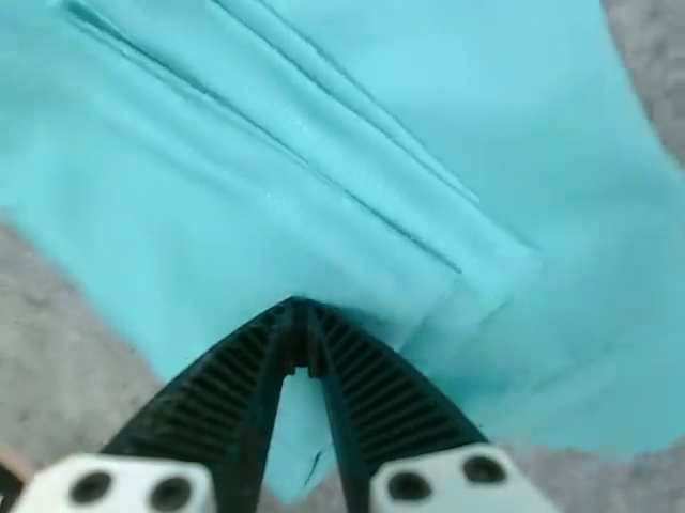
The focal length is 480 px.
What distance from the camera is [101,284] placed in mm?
144

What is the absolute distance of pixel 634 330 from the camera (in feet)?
0.434

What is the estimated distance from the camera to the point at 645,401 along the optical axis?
0.467 ft

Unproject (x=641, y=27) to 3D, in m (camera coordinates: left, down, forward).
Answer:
(-0.065, -0.048, 0.104)

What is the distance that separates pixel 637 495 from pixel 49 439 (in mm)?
204

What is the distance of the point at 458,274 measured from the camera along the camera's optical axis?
0.125 m

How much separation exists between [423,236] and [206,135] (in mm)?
60

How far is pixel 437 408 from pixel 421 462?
0.051 ft

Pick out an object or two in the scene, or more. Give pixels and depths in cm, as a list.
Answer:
- teal cloth (215,160): 12.3 cm

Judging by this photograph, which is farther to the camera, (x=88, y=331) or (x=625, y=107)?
(x=88, y=331)

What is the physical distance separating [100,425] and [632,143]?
0.179 meters

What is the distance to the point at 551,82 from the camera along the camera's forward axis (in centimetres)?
10.9

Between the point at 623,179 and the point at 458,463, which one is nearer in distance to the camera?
the point at 458,463

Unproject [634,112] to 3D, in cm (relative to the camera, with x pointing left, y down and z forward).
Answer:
(-6.7, -3.1, 11.0)

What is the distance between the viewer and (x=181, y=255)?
0.137 metres

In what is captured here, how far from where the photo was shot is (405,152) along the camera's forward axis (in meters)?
0.118

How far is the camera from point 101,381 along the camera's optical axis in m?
0.157

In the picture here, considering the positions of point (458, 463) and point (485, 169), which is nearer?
point (458, 463)
